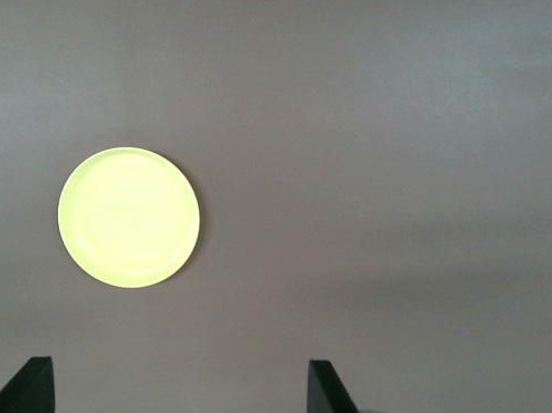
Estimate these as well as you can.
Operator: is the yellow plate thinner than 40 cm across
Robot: yes
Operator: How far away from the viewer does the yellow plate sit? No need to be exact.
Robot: 57 cm
